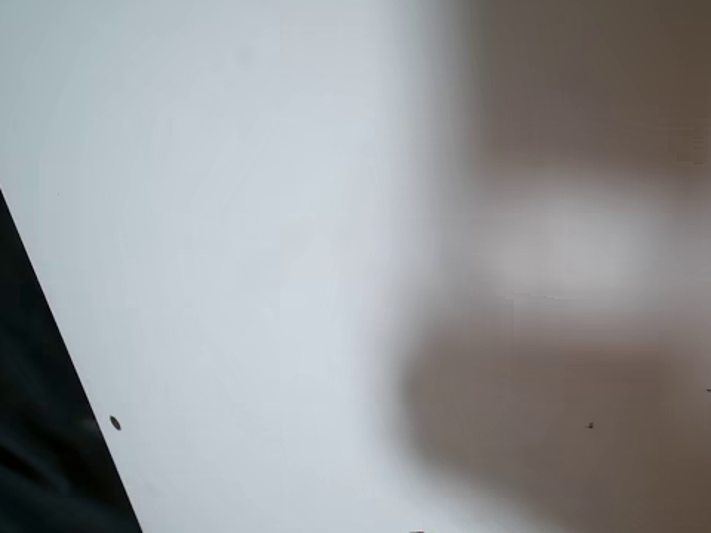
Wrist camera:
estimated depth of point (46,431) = 35 centimetres
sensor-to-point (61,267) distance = 20 centimetres
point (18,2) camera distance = 15 centimetres
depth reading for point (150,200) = 15 centimetres
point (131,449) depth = 24 centimetres
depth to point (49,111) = 16 centimetres
